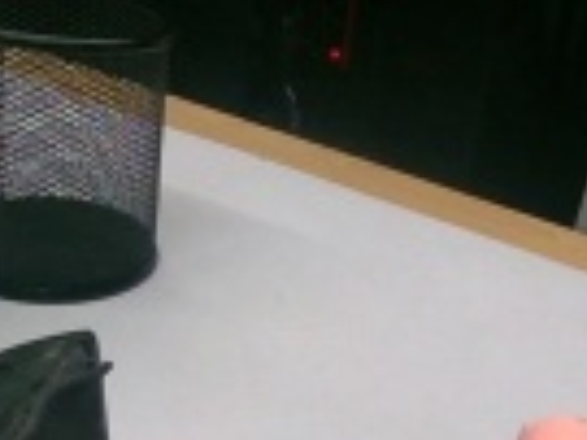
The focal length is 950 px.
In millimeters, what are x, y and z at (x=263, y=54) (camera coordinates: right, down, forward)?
(-54, -332, 1993)

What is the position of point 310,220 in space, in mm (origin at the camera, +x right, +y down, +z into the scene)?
(10, 1, 461)

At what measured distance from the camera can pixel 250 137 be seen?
59.0cm

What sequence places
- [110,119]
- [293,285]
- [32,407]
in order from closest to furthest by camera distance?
[32,407] < [110,119] < [293,285]

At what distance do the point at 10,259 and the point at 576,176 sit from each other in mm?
1556

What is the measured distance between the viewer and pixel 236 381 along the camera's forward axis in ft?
1.079

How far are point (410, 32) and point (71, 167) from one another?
1618mm

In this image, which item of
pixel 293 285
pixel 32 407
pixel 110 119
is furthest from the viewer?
pixel 293 285

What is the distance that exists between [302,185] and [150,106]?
15.8 cm

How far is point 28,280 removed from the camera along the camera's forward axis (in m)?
0.358

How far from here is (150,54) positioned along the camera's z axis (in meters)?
0.343

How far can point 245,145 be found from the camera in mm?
580

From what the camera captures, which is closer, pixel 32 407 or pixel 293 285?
pixel 32 407

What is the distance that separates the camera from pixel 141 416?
30.4 centimetres

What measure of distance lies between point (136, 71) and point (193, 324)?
0.304 ft

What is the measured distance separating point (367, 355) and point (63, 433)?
0.277 metres

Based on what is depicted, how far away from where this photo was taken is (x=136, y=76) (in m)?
0.344

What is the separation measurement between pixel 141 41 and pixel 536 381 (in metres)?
0.188

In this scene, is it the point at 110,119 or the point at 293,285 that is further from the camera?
the point at 293,285

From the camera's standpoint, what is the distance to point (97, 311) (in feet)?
1.183

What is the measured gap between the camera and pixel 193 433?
299 millimetres

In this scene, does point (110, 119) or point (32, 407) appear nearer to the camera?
point (32, 407)

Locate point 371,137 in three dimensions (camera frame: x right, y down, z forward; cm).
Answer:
(16.9, -16.9, 199.6)
